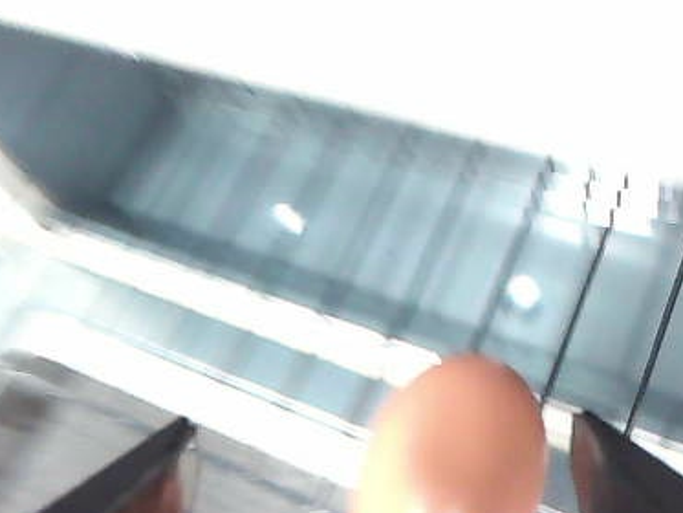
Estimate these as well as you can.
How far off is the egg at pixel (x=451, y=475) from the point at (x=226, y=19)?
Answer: 4.5 inches
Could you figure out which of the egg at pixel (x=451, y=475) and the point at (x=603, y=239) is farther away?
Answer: the point at (x=603, y=239)
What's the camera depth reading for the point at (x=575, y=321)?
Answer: 11.4 inches
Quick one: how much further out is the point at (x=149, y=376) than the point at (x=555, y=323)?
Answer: 1.9 inches
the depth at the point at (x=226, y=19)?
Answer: 5.2 inches
